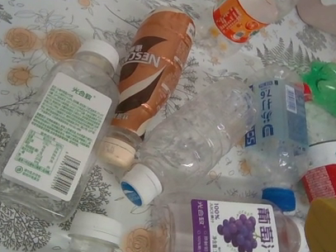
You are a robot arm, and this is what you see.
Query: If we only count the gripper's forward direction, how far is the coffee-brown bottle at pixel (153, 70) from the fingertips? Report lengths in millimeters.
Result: about 211 mm
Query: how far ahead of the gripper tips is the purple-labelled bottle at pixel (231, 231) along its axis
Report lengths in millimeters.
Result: about 137 mm
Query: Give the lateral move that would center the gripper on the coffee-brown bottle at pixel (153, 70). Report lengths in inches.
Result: right by 0.4 in
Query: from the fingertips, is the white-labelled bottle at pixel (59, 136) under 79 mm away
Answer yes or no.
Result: no
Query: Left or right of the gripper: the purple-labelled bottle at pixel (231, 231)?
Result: right
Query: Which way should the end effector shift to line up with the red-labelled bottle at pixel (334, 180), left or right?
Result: right
